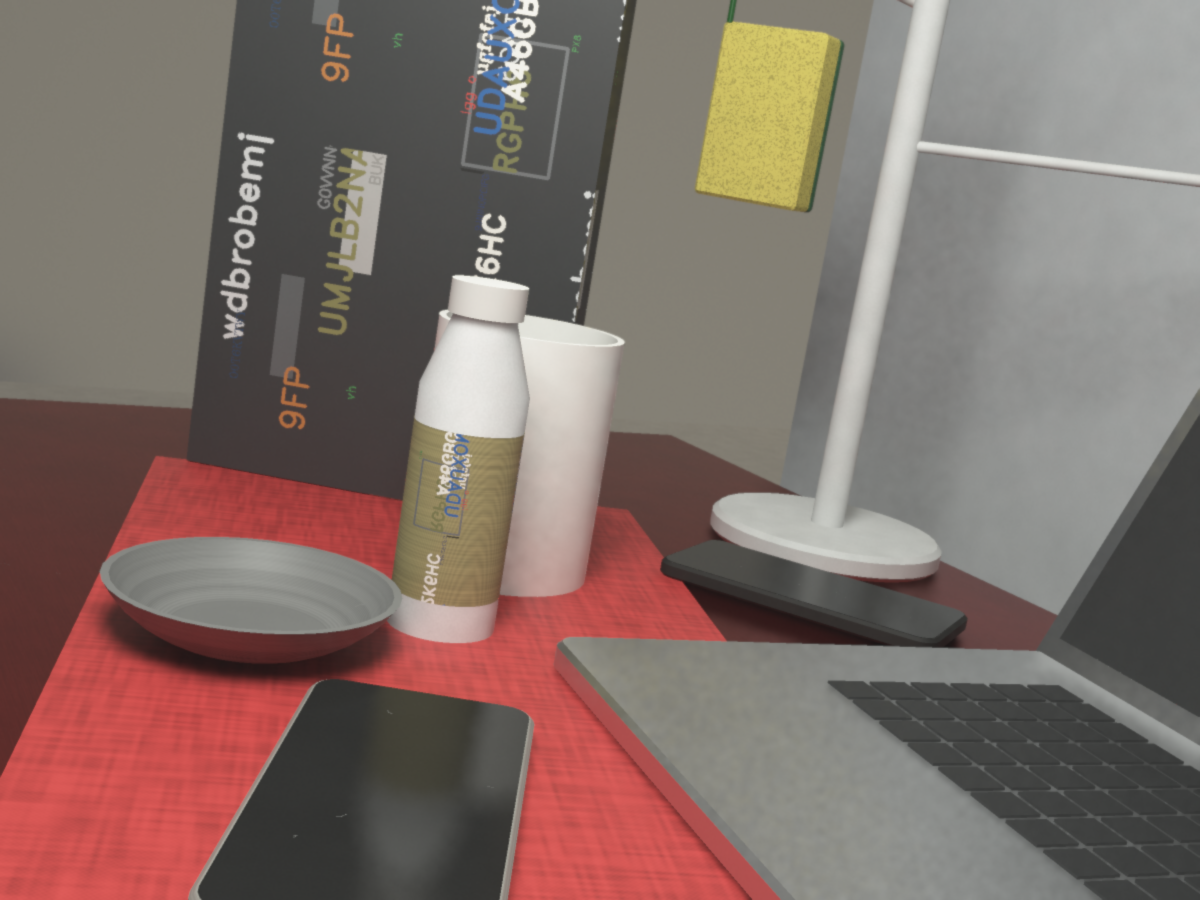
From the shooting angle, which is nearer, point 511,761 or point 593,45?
point 511,761

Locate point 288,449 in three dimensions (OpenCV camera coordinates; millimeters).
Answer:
(-165, 0, 773)

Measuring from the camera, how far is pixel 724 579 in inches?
27.49

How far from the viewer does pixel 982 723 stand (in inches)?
21.38

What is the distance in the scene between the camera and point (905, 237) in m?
1.066

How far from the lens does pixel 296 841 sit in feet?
1.253

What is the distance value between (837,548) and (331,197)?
12.71 inches

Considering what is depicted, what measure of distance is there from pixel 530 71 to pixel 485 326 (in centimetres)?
22.1

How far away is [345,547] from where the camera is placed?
0.674 m

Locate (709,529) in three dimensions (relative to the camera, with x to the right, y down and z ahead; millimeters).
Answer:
(63, 45, 832)

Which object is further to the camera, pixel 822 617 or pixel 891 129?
pixel 891 129

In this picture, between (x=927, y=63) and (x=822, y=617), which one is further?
(x=927, y=63)

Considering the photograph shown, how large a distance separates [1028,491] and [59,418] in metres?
0.605

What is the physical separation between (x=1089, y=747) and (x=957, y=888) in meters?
0.151

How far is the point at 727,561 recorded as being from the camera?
2.392 feet

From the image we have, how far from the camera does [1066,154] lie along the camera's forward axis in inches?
36.93

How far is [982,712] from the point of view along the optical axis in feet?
1.822
